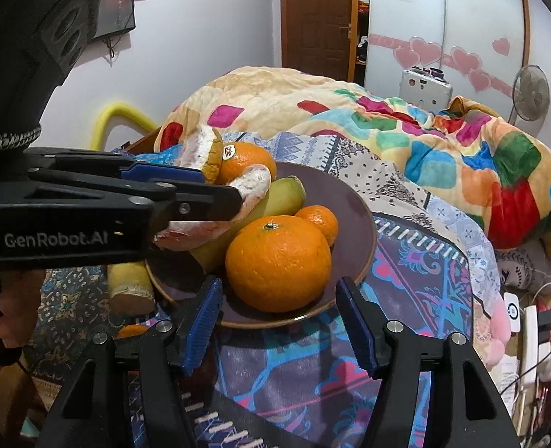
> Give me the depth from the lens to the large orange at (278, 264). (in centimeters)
11.5
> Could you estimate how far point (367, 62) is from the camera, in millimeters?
1437
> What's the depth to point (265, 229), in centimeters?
12.9
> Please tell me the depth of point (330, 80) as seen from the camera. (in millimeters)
811
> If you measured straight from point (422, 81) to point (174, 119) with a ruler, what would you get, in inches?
58.8
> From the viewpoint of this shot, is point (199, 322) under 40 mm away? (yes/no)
No
